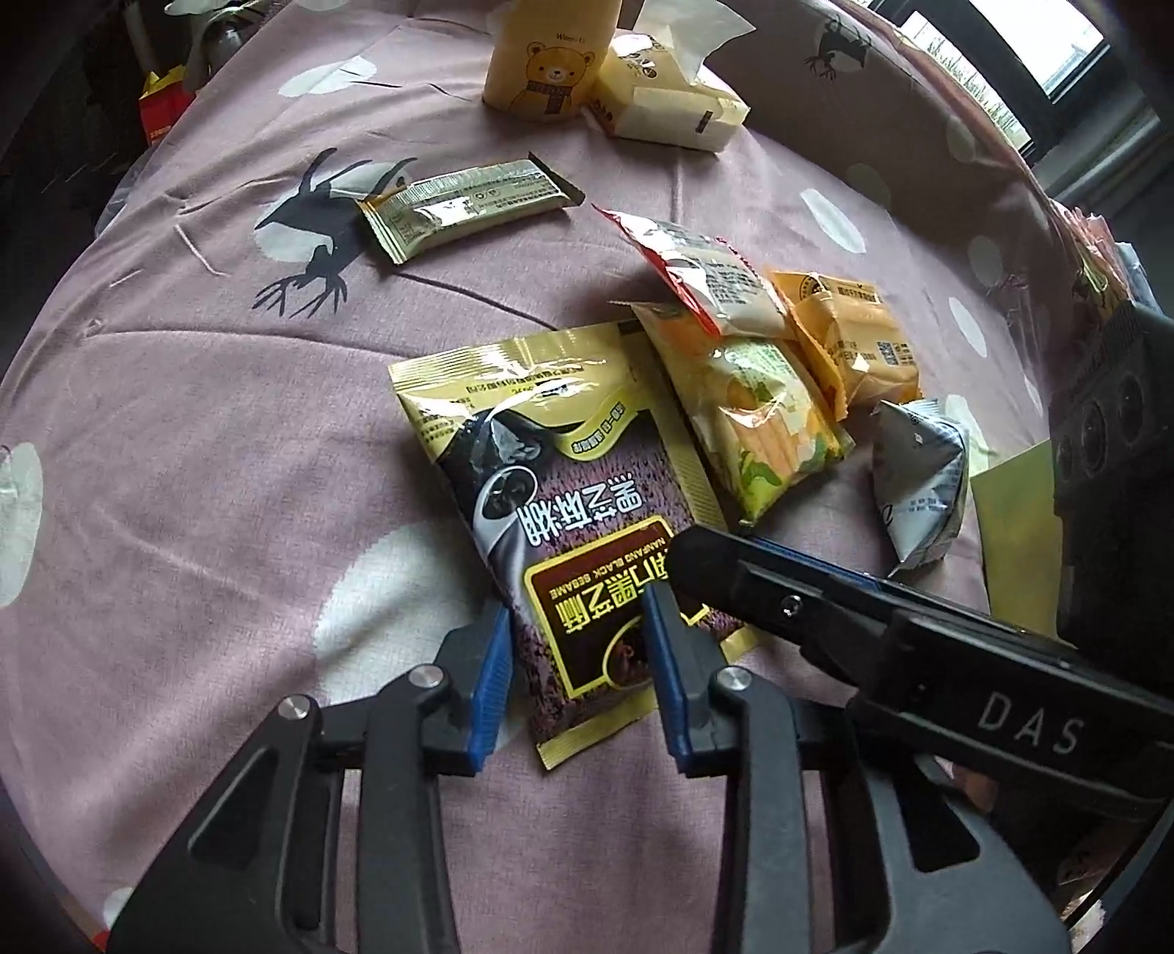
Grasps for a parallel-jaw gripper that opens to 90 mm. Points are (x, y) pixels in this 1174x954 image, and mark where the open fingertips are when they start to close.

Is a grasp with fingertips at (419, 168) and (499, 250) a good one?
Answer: Yes

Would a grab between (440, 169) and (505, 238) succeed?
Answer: Yes

